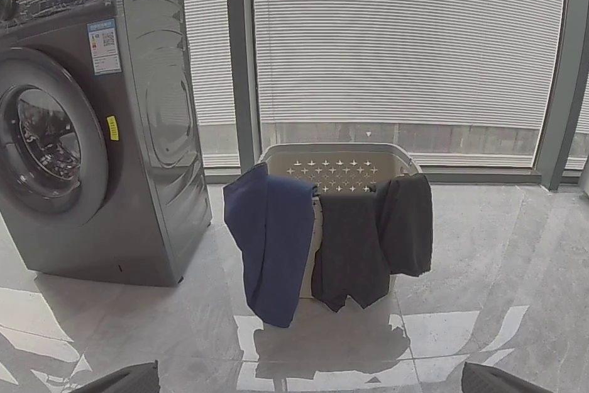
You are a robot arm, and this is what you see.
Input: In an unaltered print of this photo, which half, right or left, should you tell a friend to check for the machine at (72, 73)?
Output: left
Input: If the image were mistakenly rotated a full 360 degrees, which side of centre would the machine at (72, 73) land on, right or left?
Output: left
